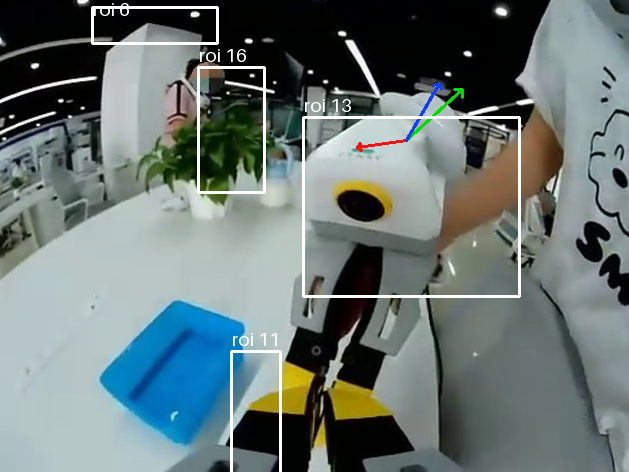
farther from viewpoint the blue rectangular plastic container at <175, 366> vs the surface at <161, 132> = The surface at <161, 132>
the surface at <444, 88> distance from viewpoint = 438 cm
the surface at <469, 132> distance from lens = 483 cm
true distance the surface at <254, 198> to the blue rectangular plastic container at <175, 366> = 71 cm
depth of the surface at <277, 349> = 33 cm
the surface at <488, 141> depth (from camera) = 464 cm
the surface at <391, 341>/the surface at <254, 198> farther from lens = The surface at <254, 198>
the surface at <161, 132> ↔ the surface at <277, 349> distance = 315 cm
